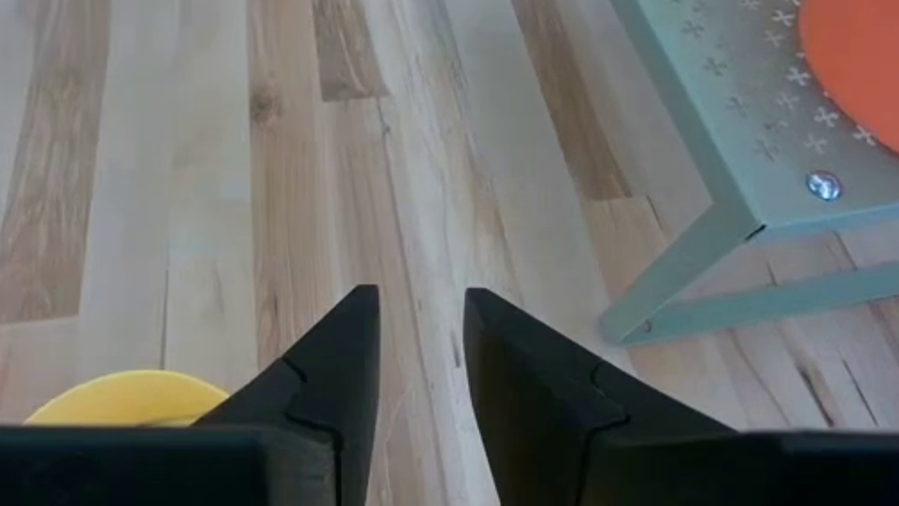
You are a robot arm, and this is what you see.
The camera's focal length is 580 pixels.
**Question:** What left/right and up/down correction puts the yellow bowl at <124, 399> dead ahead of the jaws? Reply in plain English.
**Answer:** Before approaching the yellow bowl at <124, 399>, the arm must first move 4.3 in to the left and 3.8 in down.

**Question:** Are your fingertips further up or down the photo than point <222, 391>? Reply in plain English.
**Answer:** The fingertips are further up in the photo.

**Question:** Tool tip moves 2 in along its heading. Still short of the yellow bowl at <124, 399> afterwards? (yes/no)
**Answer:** Yes.

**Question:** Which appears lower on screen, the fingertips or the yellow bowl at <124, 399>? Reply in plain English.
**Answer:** In the photo, the yellow bowl at <124, 399> appears lower than the fingertips.

